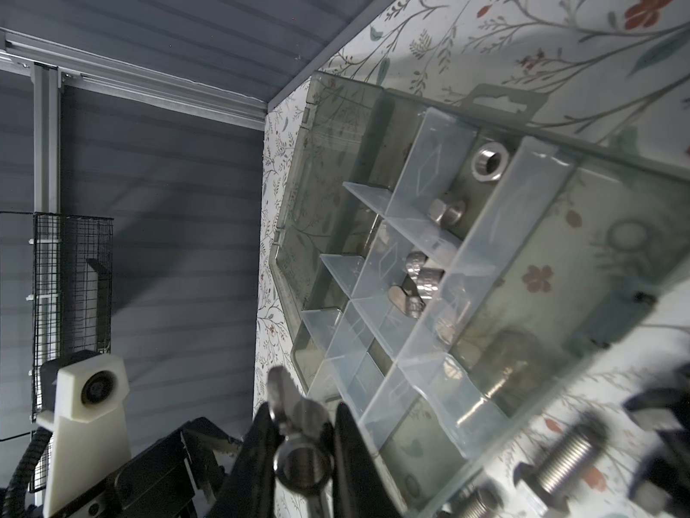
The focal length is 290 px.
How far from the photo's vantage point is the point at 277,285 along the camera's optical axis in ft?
1.556

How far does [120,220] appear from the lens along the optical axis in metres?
0.509

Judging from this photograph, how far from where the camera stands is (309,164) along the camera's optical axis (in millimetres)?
421

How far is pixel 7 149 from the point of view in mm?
404

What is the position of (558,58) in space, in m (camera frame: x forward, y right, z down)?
(0.188, 0.124, -0.111)

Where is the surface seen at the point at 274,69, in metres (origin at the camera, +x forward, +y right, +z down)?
(0.497, -0.127, -0.316)

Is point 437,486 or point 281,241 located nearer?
point 437,486

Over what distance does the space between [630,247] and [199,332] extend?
67.5 centimetres

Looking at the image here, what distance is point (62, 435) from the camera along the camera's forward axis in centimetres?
15.6

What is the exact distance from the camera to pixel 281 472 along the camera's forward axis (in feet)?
0.214

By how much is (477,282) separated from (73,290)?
0.632 m

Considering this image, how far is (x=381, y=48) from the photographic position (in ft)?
1.004

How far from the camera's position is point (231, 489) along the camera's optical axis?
0.192ft

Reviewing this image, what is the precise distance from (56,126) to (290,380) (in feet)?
2.077

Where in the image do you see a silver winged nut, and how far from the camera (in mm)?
[300, 452], 72 mm

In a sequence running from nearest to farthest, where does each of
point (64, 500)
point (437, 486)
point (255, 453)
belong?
point (255, 453) → point (64, 500) → point (437, 486)

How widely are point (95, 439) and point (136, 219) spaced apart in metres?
0.469

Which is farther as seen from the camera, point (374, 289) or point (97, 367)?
point (374, 289)
